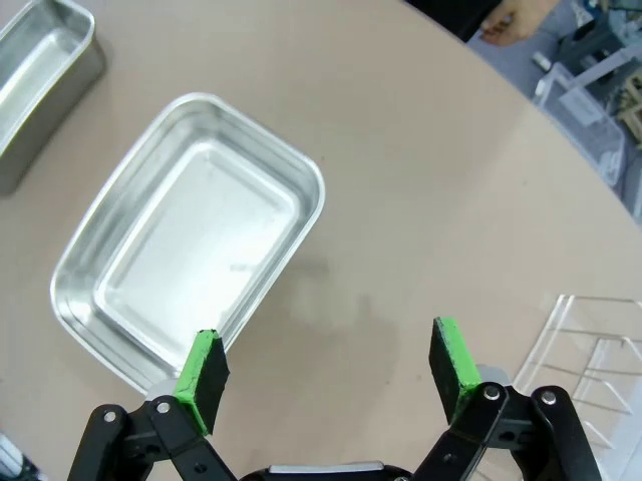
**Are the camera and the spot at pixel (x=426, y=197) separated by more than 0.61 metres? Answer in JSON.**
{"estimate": false}

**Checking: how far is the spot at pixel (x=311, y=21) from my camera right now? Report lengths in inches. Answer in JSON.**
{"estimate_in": 11.8}

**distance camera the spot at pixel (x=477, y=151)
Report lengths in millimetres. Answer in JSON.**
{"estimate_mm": 309}

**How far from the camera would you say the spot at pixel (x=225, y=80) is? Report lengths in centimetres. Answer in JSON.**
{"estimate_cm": 28.3}

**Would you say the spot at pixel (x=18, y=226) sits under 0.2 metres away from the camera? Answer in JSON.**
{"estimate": false}

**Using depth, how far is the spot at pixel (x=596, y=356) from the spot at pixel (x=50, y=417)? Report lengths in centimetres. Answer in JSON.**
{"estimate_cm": 54.8}

